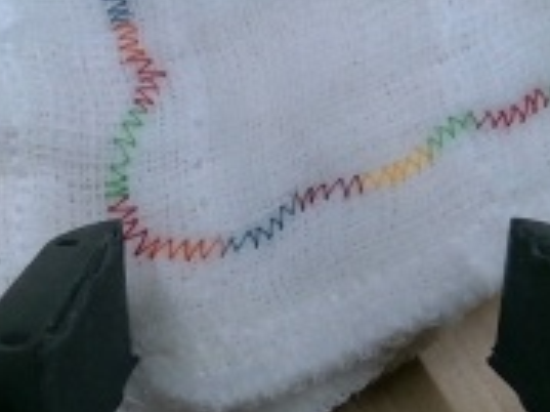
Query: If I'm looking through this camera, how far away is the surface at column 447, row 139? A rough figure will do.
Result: The depth is 0.13 m.
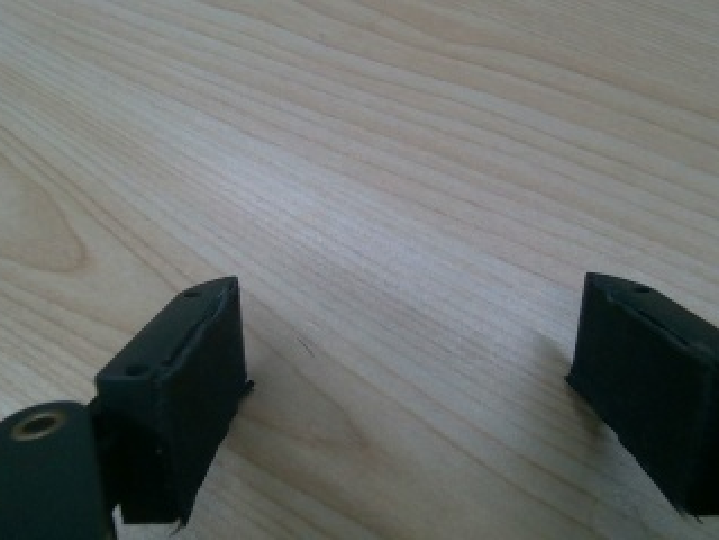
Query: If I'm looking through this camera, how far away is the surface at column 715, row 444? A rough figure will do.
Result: The depth is 0.06 m.
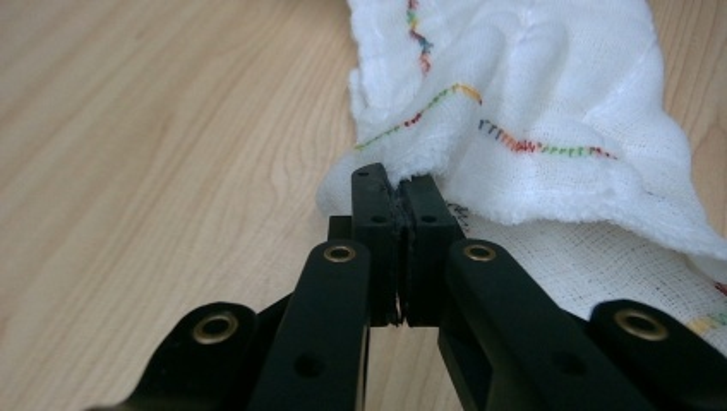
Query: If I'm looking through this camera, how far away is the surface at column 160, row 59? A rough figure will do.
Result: The depth is 0.21 m.
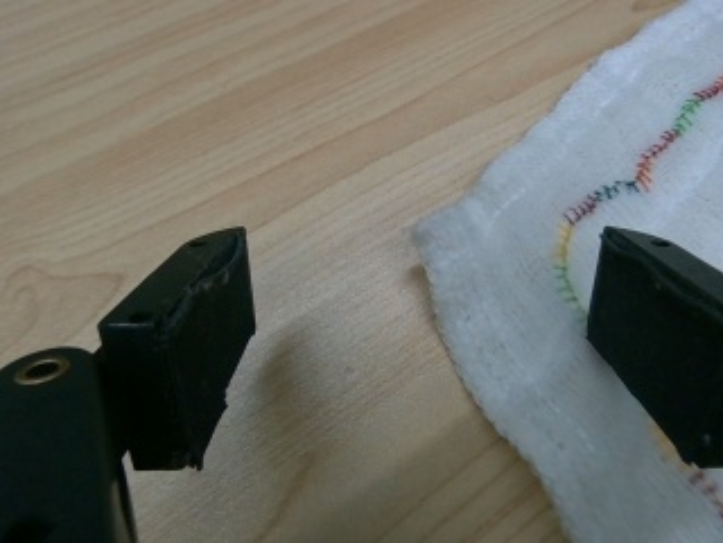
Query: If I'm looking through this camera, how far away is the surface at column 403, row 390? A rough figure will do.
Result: The depth is 0.10 m.
